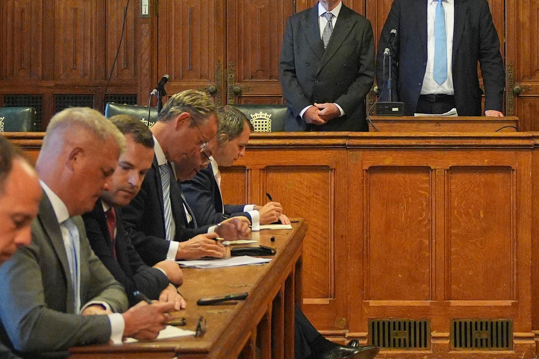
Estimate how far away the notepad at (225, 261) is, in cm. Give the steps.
Edges: (180, 266), (272, 258)
Physical span ≈ 33.5 cm
Span in pixels = √((272 − 180)² + (266 − 258)²) = 92 px
Focal length ≈ 1320 px
Distance = focal length × physical span / span in pixels = 1320 × 33.5 / 92 = 480.7 cm
